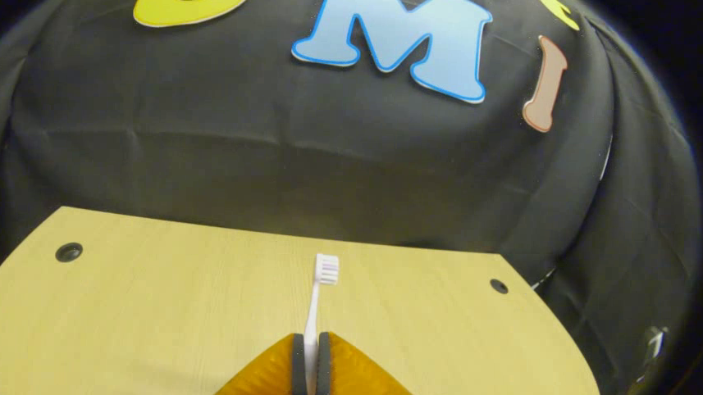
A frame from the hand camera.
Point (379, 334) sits 33.9 centimeters from the camera.
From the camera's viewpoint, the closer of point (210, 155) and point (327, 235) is point (210, 155).
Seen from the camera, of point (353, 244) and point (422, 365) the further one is point (353, 244).
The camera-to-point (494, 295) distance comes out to 51.6 centimeters.
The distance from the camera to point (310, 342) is 12.3 centimeters.
